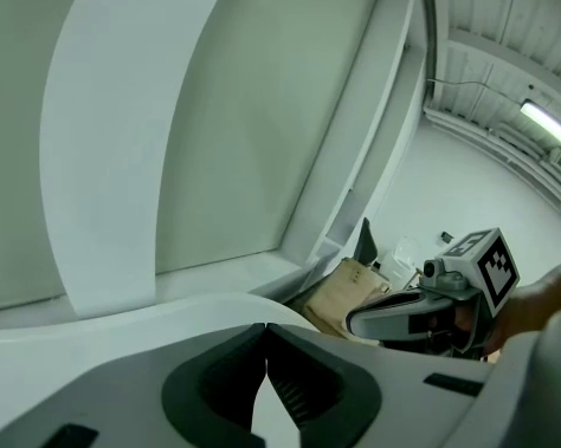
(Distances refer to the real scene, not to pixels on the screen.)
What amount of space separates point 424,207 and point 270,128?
9.820ft

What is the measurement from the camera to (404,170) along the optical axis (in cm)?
263.5

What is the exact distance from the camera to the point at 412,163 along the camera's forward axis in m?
2.559

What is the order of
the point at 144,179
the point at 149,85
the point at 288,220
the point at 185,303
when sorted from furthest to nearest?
the point at 288,220 → the point at 185,303 → the point at 144,179 → the point at 149,85

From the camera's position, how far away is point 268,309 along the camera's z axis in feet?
1.911

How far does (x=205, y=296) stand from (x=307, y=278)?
969 millimetres

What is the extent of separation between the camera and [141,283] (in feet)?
1.141

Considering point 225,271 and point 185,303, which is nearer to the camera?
point 185,303

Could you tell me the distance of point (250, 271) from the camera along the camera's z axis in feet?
2.828

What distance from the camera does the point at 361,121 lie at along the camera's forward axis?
33.39 inches

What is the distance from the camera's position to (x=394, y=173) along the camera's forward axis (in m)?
2.197

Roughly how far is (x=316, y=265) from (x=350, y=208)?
0.757 meters

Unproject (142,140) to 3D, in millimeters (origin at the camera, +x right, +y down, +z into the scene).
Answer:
(-222, -143, 233)

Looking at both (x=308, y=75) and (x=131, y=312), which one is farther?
(x=308, y=75)

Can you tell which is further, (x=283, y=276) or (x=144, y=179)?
(x=283, y=276)

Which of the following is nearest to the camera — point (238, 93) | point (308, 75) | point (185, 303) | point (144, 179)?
point (144, 179)

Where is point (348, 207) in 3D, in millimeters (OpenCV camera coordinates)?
(683, -170, 1765)

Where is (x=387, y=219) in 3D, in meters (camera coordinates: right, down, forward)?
(1.799, -0.095, 2.824)

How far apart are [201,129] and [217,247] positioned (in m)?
0.484

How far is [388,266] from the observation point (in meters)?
2.389

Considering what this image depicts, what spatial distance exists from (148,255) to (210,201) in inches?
12.49

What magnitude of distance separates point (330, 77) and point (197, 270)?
1103 millimetres

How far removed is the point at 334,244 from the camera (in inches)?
70.72
